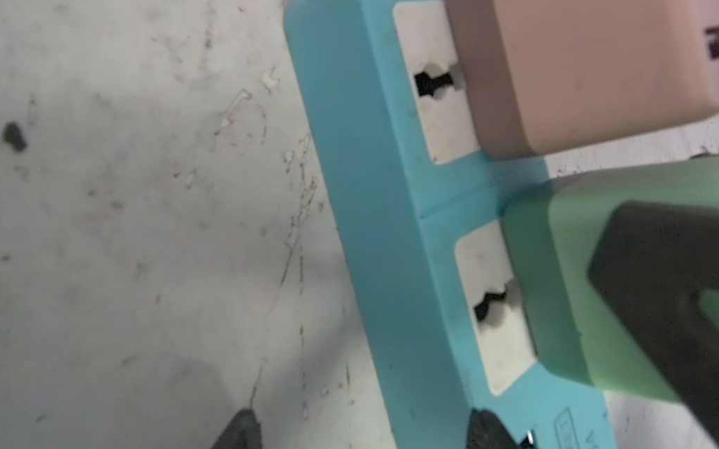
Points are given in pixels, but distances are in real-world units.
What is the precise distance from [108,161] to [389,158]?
2.20 inches

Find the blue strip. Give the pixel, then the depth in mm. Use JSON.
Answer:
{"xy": [359, 104], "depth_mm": 101}

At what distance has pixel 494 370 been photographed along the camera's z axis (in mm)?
108

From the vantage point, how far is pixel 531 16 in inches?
3.46

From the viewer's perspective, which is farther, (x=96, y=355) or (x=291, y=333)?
(x=291, y=333)

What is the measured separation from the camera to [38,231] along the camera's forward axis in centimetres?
8.7

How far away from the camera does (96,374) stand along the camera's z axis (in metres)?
0.09

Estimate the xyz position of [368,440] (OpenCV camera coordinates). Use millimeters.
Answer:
(3, 50, 126)

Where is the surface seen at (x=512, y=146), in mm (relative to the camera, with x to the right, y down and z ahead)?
(34, -16, 102)

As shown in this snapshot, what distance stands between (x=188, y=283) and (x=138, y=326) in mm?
12

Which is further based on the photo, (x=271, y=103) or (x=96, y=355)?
(x=271, y=103)

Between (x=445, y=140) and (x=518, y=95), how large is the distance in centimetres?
1.8

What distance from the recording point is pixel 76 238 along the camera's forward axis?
0.09m

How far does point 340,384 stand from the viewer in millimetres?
122

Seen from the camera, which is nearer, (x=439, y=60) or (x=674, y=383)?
(x=674, y=383)

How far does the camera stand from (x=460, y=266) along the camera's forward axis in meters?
0.10

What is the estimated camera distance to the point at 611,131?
0.09m

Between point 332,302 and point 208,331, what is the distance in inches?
1.21
